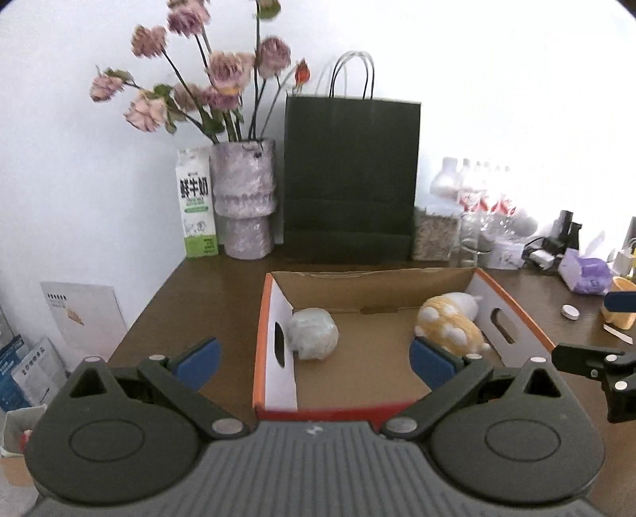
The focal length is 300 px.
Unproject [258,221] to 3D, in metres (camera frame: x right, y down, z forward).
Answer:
(-0.114, -0.089, 0.584)

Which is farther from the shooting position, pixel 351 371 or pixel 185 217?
pixel 185 217

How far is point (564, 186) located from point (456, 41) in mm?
510

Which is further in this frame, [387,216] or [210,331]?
[387,216]

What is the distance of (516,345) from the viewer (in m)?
0.311

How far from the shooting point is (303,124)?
494mm

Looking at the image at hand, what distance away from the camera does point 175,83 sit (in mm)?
530

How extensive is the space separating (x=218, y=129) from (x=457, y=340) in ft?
1.679

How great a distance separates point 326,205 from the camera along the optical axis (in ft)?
1.816

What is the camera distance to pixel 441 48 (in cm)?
49.0

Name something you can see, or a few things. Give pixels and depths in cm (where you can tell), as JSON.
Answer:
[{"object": "pale greenish ball", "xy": [312, 334], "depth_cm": 32.7}, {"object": "open cardboard box", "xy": [274, 318]}, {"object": "dark paper bag", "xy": [349, 178], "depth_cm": 53.1}, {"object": "milk carton", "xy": [196, 203], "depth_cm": 56.5}]

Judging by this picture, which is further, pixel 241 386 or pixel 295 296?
pixel 295 296

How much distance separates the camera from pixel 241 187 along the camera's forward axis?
1.722 feet

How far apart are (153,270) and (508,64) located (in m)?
1.092

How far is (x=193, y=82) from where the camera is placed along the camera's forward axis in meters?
0.532

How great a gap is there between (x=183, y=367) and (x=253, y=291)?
403 millimetres

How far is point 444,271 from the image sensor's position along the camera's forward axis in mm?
425

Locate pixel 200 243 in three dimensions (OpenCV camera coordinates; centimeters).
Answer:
(-24.6, -4.9, 60.3)
